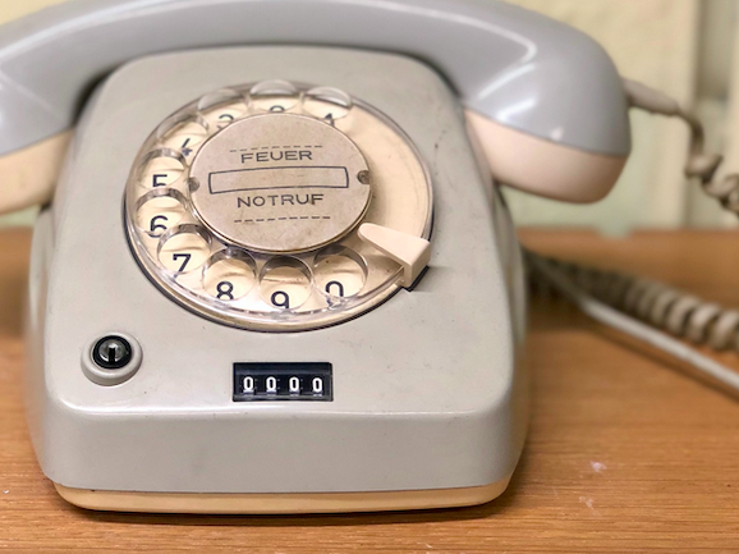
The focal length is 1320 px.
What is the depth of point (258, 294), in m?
0.358
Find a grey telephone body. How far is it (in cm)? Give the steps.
Location: (380, 357)
Endpoints: (31, 300), (522, 338)
Size in pixels = sqrt((522 - 31)^2 + (338 - 300)^2) = 492 px
Actual size: about 12.9 cm
Depth = focal length * actual size / size in pixels = 1320 * 12.9 / 492 = 34.6 cm
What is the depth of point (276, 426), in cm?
33.5
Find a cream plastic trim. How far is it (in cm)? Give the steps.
Location: (280, 499)
Endpoints: (65, 499), (503, 491)
Size in pixels = sqrt((503 - 65)^2 + (499 - 491)^2) = 438 px
Actual size: about 11.4 cm
Depth = focal length * actual size / size in pixels = 1320 * 11.4 / 438 = 34.4 cm
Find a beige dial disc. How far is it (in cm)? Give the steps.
Location: (280, 183)
Endpoints: (189, 182), (370, 184)
Size in pixels = sqrt((370 - 189)^2 + (184 - 182)^2) = 181 px
Actual size: about 5.0 cm
Depth = focal length * actual size / size in pixels = 1320 * 5.0 / 181 = 36.5 cm
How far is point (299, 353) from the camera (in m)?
0.344
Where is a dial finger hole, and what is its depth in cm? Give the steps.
Location: (229, 274)
Endpoints: (207, 293), (251, 257)
Size in pixels = sqrt((251 - 207)^2 + (293 - 257)^2) = 57 px
Actual size: about 1.5 cm
Depth = focal length * actual size / size in pixels = 1320 * 1.5 / 57 = 34.7 cm
